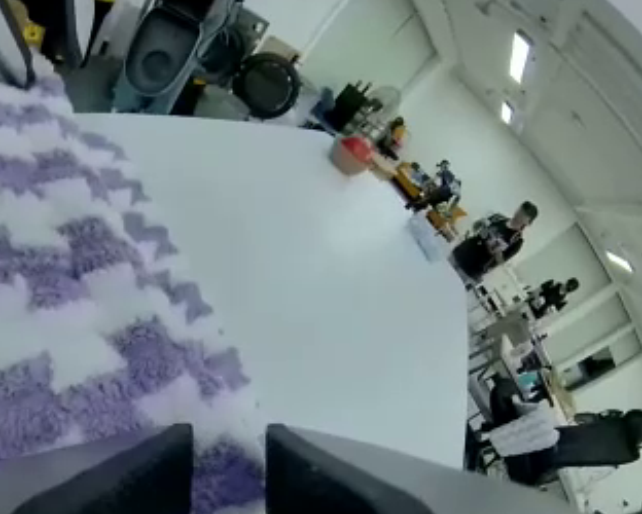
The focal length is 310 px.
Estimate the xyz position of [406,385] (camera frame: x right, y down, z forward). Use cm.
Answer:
(10.6, 15.0, 36.5)

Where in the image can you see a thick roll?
[38, 268]

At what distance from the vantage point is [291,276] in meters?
0.33

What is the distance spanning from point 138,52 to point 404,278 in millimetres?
1698

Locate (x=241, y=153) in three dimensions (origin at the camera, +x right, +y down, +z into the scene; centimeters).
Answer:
(-11.1, -15.5, 43.8)

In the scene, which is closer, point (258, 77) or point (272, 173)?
point (272, 173)

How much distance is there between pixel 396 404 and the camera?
1.073 ft

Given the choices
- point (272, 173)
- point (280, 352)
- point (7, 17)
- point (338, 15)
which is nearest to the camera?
point (7, 17)

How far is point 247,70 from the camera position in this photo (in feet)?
6.79

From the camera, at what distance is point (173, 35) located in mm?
1277

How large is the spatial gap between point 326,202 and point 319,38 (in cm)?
424.7

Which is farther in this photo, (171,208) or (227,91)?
(227,91)

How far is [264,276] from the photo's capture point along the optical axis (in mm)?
297

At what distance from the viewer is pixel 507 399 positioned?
1.70m

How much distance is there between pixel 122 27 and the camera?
6.045ft

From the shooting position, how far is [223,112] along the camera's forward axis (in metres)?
2.01

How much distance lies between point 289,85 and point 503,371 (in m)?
2.53

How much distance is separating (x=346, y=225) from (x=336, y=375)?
0.984 ft
